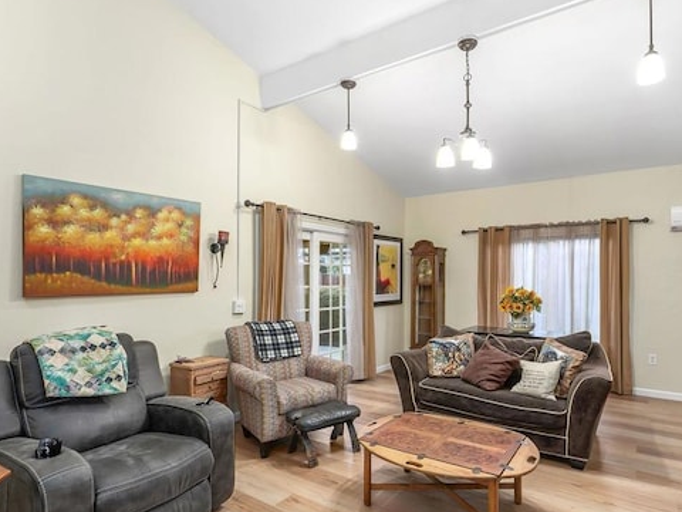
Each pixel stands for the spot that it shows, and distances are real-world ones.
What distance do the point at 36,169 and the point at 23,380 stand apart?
52.7 inches

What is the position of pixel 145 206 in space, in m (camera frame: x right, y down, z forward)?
(-1.46, -0.36, 3.35)

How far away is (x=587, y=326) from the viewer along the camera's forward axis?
4.71 metres

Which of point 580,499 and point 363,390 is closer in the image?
point 580,499

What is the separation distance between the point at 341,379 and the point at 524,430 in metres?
1.51

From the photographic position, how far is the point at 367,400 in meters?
4.53

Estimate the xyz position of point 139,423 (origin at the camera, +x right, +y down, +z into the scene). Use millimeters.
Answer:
(-1195, 1008, 2597)

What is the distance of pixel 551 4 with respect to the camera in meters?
2.52

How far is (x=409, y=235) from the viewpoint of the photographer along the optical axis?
247 inches

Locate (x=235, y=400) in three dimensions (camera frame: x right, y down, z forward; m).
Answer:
(-0.95, 1.32, 3.87)

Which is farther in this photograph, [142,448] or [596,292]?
[596,292]

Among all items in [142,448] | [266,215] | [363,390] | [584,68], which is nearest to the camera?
[142,448]

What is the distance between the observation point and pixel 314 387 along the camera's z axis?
3383 mm

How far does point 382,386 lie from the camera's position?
5.10 m

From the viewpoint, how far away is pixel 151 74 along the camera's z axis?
3.46 meters

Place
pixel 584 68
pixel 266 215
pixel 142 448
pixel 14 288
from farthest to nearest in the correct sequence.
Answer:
pixel 266 215 → pixel 584 68 → pixel 14 288 → pixel 142 448

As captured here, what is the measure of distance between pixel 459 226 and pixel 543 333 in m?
1.80

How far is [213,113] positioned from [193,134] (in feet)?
0.99

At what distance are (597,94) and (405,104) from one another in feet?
5.66

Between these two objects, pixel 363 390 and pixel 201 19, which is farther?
pixel 363 390

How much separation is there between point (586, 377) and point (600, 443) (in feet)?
2.75

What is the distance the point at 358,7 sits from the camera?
3.19 m

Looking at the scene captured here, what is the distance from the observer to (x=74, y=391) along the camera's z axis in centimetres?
240
